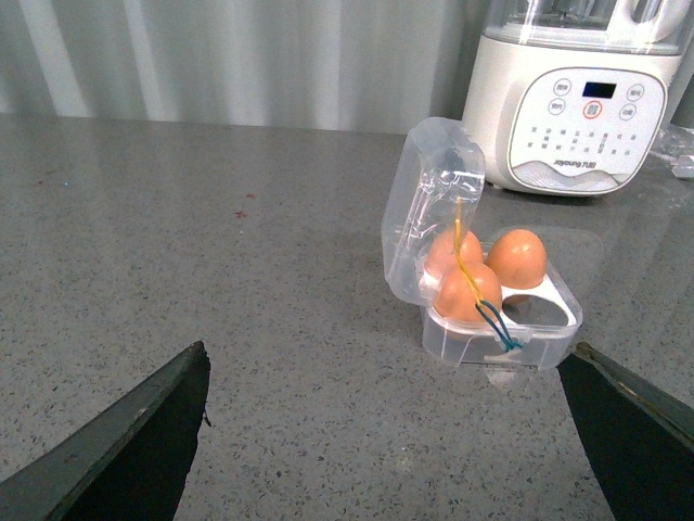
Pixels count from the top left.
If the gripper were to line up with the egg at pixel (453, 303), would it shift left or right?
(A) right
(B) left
(A) right
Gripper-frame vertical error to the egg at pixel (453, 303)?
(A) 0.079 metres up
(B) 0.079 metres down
(B) 0.079 metres down
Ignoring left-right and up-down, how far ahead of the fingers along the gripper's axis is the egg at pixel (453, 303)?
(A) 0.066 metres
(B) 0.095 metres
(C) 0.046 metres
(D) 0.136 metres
(D) 0.136 metres
